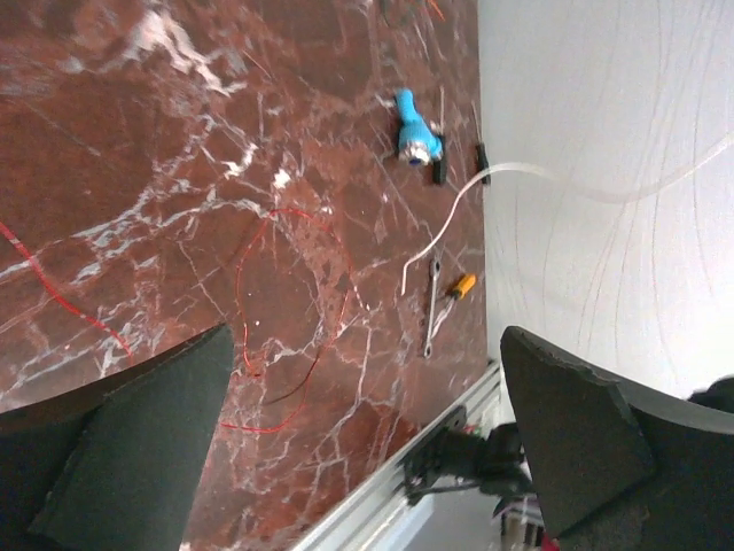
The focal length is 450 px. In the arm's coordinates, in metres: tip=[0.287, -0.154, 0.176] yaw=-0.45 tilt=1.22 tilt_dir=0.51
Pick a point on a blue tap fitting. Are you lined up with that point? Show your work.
Blue tap fitting: pixel (419, 146)
Where the gripper would land if lowered straight down: (80, 309)
Error right in the image ≈ 0.354 m
Error up in the image ≈ 0.171 m
Image right, in the arm's axes = (cos(yaw), sin(yaw)) = (cos(-0.45), sin(-0.45)) = (0.900, -0.435)
Image up, in the arm's axes = (-sin(yaw), cos(yaw)) = (0.435, 0.900)
Move = error right × image right + error up × image up = 0.354 × (0.900, -0.435) + 0.171 × (0.435, 0.900) = (0.393, 0.000) m
Target = tip + move = (0.287, -0.154) + (0.393, 0.000) = (0.680, -0.154) m
Distance to move = √(0.393² + 0.000²) = 0.393 m
Lined up (within 0.02 m)? 0.393 ≥ 0.02, so no
